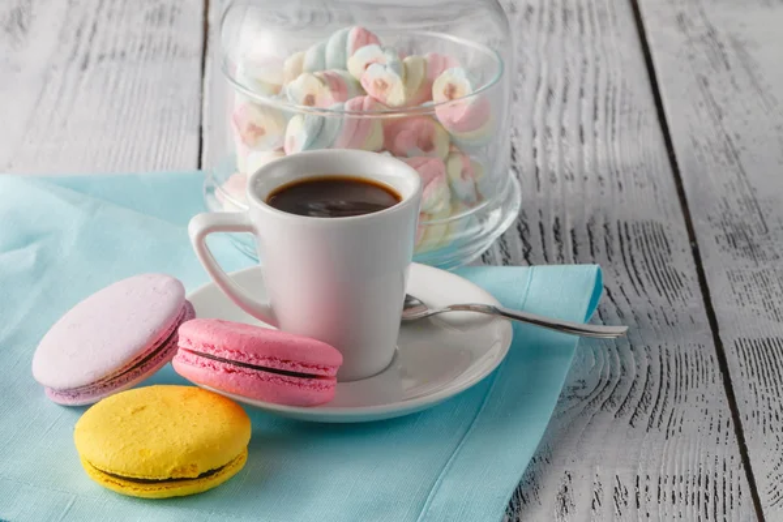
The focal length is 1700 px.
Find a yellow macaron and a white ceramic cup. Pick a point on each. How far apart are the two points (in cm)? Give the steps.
Yellow macaron: at (163, 441), depth ≈ 54.2 cm
White ceramic cup: at (326, 257), depth ≈ 57.9 cm
Difference across the image ≈ 7.8 cm
Depth difference = 57.9 − 54.2 = 3.7 cm
Total distance = √(difference across the image² + depth difference²) = √(7.8² + 3.7²) = 8.6 cm
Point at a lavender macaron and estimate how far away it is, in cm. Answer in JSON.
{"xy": [112, 339], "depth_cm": 59.4}
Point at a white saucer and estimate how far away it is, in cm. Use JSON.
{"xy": [415, 358], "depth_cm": 61.6}
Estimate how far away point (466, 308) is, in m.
0.630
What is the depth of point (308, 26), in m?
0.730
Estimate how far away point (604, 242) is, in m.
0.736
